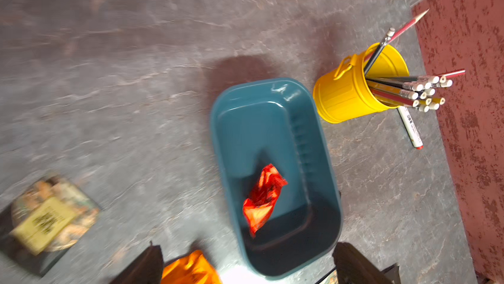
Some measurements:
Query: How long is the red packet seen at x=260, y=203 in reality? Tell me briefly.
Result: Maybe 82 mm.
